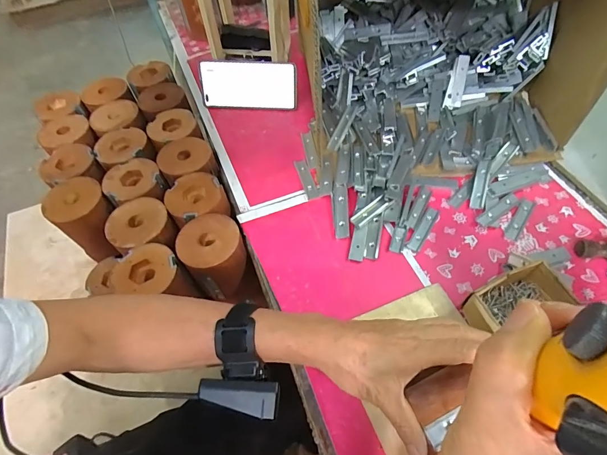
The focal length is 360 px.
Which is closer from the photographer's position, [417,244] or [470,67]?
[417,244]

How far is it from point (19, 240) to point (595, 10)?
1.12 meters

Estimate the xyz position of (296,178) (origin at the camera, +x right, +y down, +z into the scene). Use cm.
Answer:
(-1.0, -7.4, 53.8)

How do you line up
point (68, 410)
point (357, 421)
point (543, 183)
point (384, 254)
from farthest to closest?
point (68, 410)
point (543, 183)
point (384, 254)
point (357, 421)

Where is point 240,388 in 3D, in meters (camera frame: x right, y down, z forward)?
(-0.054, 0.139, 0.309)

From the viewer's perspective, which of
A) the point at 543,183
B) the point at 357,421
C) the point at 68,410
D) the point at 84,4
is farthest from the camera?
the point at 84,4

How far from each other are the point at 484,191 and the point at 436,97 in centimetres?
20.3

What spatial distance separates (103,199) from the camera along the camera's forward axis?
19.68 inches

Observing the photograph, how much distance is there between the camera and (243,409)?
1.002 feet

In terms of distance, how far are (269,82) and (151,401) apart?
1.954 feet

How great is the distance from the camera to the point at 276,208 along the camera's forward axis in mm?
505

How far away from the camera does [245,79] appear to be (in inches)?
23.81

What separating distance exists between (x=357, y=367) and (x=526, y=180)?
400 millimetres

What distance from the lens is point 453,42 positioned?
1.916ft

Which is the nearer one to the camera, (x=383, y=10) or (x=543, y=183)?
(x=543, y=183)

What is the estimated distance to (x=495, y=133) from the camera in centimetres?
53.2

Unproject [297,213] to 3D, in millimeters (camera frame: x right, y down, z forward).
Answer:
(-8, -20, 501)

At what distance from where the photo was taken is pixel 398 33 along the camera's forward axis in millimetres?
595

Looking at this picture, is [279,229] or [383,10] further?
[383,10]

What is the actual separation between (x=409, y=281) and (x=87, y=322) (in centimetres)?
33.6

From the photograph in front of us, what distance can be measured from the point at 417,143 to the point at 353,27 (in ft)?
0.81

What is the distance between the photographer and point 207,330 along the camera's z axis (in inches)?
12.46

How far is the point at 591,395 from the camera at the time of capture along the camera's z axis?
10.2cm
